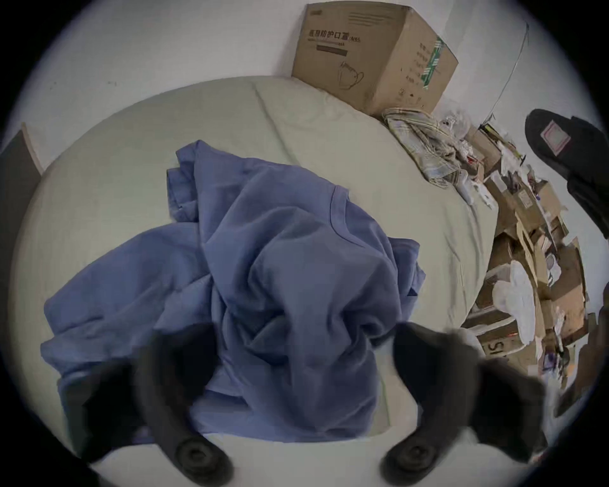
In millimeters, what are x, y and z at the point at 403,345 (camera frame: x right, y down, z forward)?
(55, 56, 80)

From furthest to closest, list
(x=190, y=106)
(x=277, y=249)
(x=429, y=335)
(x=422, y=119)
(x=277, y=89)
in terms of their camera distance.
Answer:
(x=277, y=89) → (x=422, y=119) → (x=190, y=106) → (x=277, y=249) → (x=429, y=335)

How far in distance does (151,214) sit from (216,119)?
0.887 ft

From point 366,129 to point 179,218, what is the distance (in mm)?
481

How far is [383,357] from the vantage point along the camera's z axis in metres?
0.14

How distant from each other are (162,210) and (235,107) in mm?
345

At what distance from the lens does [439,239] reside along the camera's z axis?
0.24 metres

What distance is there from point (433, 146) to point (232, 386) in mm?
677

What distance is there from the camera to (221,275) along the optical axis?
112mm

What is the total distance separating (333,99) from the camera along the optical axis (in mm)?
522

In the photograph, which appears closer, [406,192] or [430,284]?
[430,284]

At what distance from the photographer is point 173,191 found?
179mm

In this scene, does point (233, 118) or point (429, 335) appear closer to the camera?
point (429, 335)

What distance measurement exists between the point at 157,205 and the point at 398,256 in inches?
10.95

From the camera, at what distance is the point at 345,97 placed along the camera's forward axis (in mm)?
550

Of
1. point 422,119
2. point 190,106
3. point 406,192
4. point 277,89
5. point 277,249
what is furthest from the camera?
point 277,89

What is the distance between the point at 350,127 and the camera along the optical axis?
38.7 cm

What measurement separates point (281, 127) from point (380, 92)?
460 mm

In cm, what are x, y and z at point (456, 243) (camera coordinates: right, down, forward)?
(27.3, -0.3, 25.1)

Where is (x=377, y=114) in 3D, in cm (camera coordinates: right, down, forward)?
(27.7, -49.1, 53.2)

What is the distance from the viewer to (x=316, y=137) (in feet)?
1.03

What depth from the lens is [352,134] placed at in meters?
0.36

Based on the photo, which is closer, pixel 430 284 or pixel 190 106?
pixel 430 284
